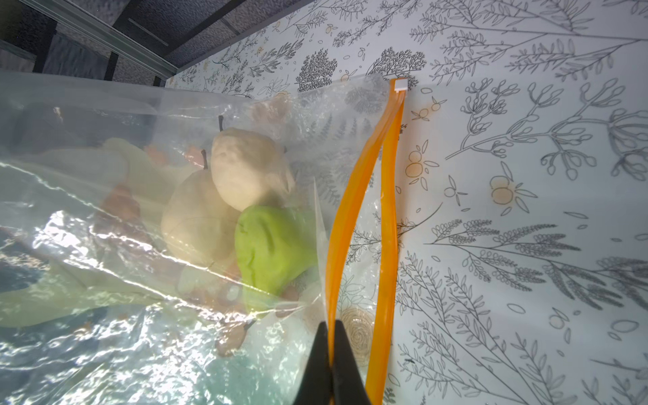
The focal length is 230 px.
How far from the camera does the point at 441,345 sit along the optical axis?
148 millimetres

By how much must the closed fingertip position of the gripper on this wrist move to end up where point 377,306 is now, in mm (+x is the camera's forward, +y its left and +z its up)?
(77, -37, -22)

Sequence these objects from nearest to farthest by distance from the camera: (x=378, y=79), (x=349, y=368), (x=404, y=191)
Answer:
(x=349, y=368)
(x=404, y=191)
(x=378, y=79)

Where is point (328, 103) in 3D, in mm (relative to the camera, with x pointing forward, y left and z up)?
(243, -1, 101)

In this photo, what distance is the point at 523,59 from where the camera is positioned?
0.151 metres

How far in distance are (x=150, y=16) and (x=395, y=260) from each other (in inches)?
24.74

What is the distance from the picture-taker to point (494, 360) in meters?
0.132

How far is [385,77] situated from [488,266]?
6.59 inches

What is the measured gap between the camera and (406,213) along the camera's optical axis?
17.6 cm

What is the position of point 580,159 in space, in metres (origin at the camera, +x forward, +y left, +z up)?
(0.127, -0.142, 0.023)

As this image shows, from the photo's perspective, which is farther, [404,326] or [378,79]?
[378,79]

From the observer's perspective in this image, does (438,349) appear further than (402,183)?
No

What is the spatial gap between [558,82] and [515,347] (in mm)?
150

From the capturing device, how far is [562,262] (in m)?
0.124

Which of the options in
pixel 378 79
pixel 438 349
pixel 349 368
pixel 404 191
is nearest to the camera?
pixel 349 368

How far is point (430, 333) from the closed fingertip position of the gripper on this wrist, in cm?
9.5

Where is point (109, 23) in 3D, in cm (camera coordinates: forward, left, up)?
(49.0, 47.1, 36.5)

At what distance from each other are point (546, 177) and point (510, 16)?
11.2cm

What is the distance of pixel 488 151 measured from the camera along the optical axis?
0.501 ft

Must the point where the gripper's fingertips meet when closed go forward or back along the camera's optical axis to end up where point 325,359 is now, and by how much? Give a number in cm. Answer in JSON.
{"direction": "back", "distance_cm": 2.3}

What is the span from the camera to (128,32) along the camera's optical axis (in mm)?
506

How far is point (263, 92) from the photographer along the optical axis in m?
0.320

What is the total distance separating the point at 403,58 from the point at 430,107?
0.055m

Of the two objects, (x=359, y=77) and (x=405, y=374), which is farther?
(x=359, y=77)

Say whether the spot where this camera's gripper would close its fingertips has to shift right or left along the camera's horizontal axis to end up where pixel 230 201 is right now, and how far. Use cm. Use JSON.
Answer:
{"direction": "left", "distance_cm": 6.8}

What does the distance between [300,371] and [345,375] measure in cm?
9.6

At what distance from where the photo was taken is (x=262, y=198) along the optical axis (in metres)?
0.156
